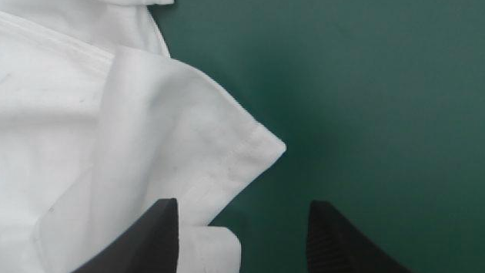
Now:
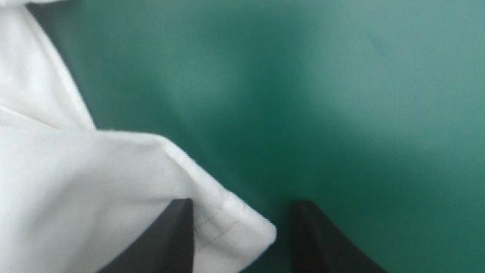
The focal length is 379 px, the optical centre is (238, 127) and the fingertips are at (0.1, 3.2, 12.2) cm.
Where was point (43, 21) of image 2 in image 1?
[155, 17]
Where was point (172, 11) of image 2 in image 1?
[227, 13]
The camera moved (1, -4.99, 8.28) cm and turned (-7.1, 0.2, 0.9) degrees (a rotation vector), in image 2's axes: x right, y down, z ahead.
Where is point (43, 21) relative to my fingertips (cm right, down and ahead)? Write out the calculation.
Same point in image 1: (155, 17)
Lens distortion: small
With the camera's turn undone = (155, 17) rotated by (7.1, -0.2, -0.9) degrees = (148, -35)
Disparity in x = 148 - 43 = 105 px
Pixels from centre = 148 - 238 = -90 px
Depth = (focal length · move right - pixels from centre · move ahead) / disparity = (379 · 1 - (-90) · 8.28) / 105 = (379 - (-745.2)) / 105 = 1124.2 / 105 = 10.7 cm
Right of the camera = (x - centre x) · depth / focal length = (43 - 238) · 10.7 / 379 = -5.5 cm
Down from the camera = (y - centre y) · depth / focal length = (21 - 127) · 10.7 / 379 = -3.0 cm
Offset = (right, down, depth) - fingertips = (-5.5, -3.0, 10.7) - (0.1, 3.2, 12.2) = (-5.6, -6.2, -1.5) cm
Between the fingers? no
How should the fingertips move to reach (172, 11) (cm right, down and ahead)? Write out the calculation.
Same point in image 1: (227, 13)
Lens distortion: small
With the camera's turn undone = (227, 13) rotated by (7.1, -0.2, -0.9) degrees = (223, -40)
Disparity in x = 223 - 172 = 51 px
Pixels from centre = 223 - 238 = -15 px
Depth = (focal length · move right - pixels from centre · move ahead) / disparity = (379 · 1 - (-15) · 8.28) / 51 = (379 - (-124.2)) / 51 = 503.2 / 51 = 9.9 cm
Right of the camera = (x - centre x) · depth / focal length = (172 - 238) · 9.9 / 379 = -1.7 cm
Down from the camera = (y - centre y) · depth / focal length = (11 - 127) · 9.9 / 379 = -3.0 cm
Offset = (right, down, depth) - fingertips = (-1.7, -3.0, 9.9) - (0.1, 3.2, 12.2) = (-1.8, -6.2, -2.3) cm
Between the fingers? no
